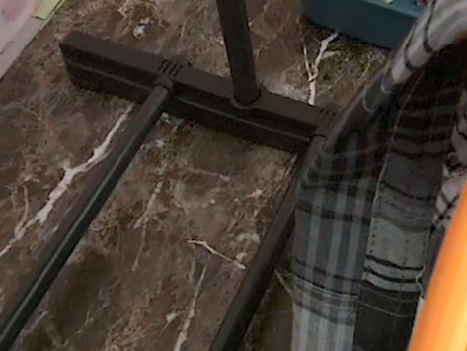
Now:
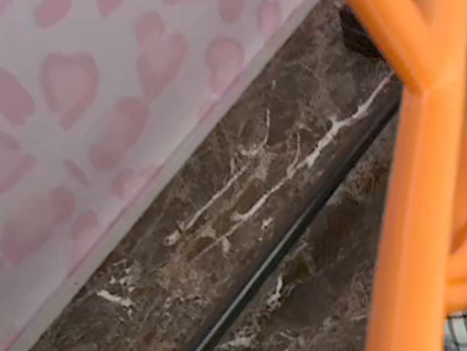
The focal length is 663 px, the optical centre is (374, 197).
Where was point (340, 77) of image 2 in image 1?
[69, 118]
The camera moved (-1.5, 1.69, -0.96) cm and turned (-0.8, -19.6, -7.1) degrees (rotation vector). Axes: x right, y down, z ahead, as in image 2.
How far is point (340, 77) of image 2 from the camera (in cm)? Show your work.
In image 1: (69, 118)
Lens distortion: small, but non-square pixels can throw off triangulation
Depth by eye: about 69.2 cm
